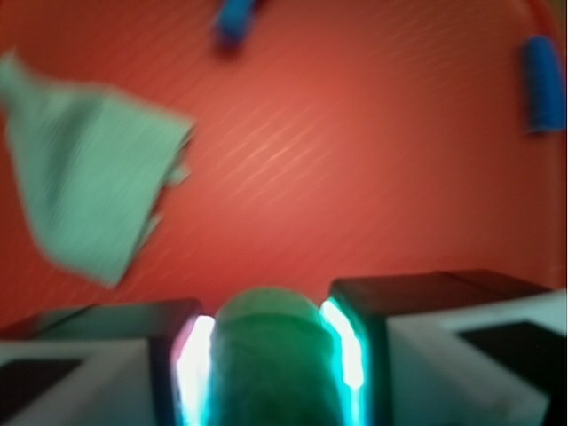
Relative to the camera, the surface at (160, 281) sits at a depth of 15 centimeters.
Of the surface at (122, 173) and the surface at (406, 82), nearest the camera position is the surface at (122, 173).
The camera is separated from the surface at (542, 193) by 18 centimeters.
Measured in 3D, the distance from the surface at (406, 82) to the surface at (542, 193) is 12 centimeters.
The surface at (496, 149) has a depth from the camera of 17 centimeters.
